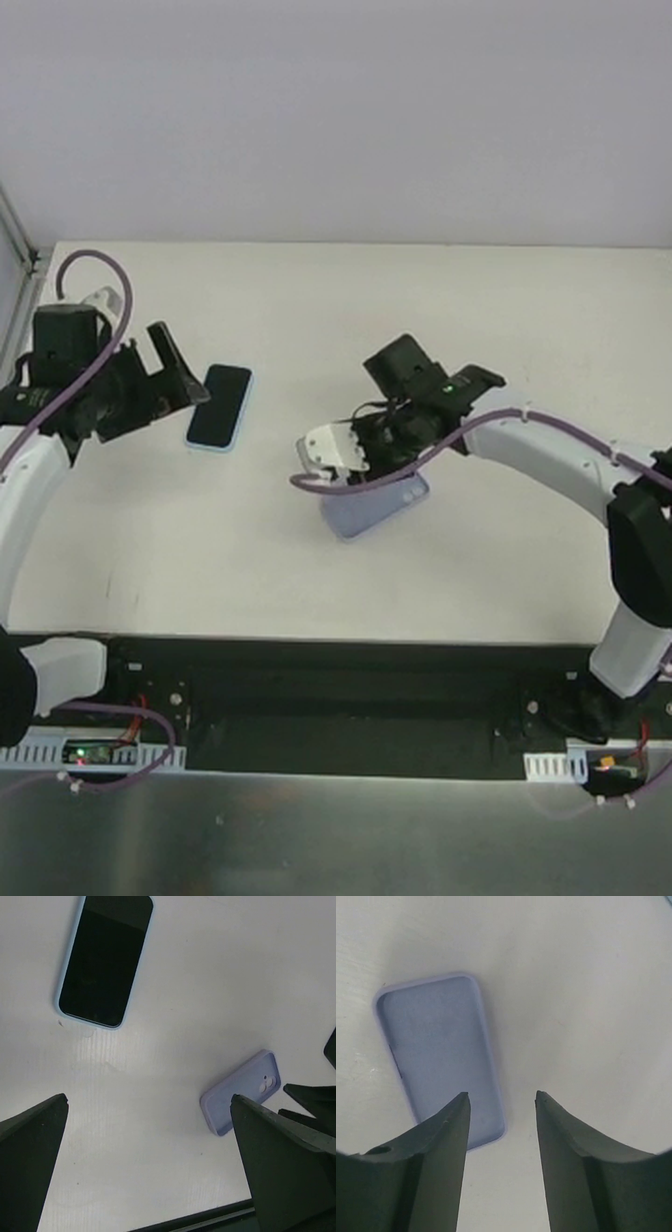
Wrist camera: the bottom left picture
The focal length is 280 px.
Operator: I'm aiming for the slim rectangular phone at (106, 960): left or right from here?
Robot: That's left.
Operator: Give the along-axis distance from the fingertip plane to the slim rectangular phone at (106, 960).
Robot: About 7.1 in, forward only.
